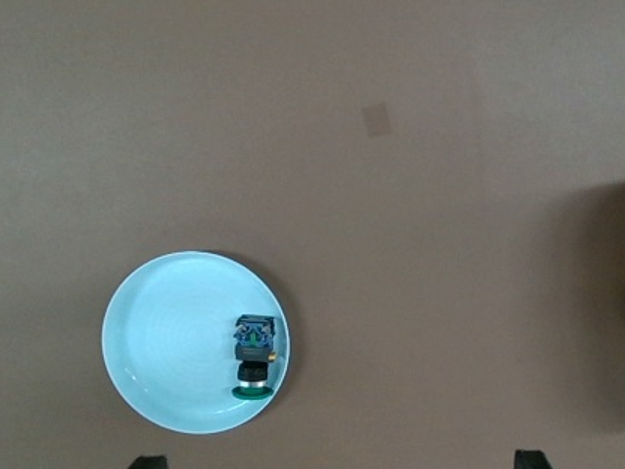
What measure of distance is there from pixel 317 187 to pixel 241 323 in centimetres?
15.2

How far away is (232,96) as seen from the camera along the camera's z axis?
22.52 inches

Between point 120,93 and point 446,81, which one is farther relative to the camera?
point 120,93

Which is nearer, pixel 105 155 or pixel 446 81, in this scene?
pixel 446 81

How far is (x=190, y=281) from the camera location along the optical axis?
595mm

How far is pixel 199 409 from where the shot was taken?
60.5 centimetres

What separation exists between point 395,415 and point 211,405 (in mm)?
189

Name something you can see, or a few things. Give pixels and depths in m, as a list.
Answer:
- light blue plate (176, 349): 0.605 m
- small blue-and-black component (254, 355): 0.565 m

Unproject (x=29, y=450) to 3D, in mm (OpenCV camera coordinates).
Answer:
(-293, 225, 639)

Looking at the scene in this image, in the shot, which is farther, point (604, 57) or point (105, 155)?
point (105, 155)

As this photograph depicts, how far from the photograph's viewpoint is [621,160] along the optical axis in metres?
0.53

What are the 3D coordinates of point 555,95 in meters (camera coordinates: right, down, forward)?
(0.231, -0.133, 0.534)

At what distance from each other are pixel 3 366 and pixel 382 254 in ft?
1.33

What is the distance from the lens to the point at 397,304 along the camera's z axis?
57.5cm

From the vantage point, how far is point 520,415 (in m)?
0.57

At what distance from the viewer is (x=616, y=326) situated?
1.805 feet

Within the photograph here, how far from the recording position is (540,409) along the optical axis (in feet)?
1.86

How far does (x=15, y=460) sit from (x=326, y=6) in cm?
56.1
